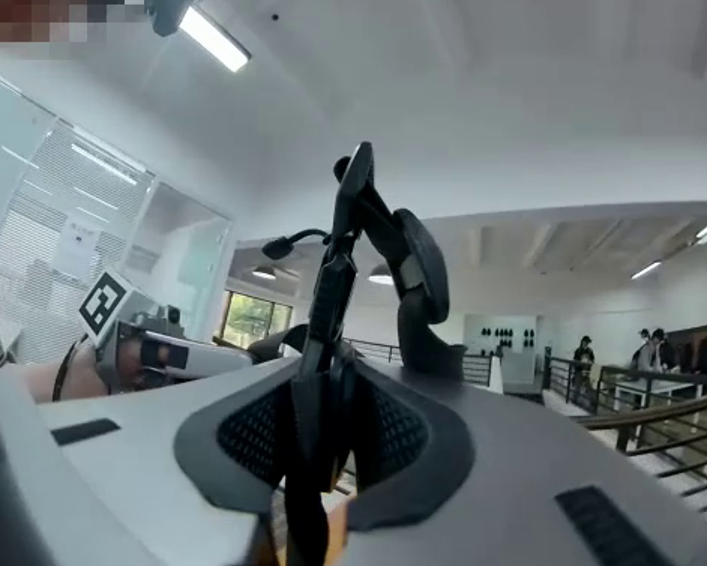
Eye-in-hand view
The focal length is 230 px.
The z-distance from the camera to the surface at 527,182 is 115.8 centimetres.
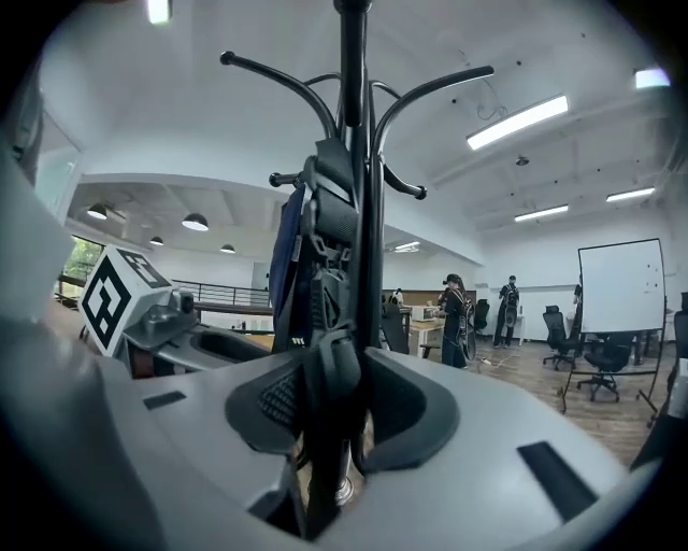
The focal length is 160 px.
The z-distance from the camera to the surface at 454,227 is 313.6 centimetres.
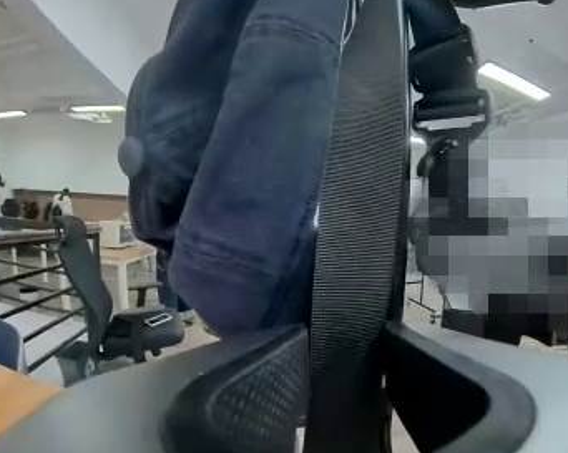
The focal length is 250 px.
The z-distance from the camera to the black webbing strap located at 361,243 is 9.1 centimetres.
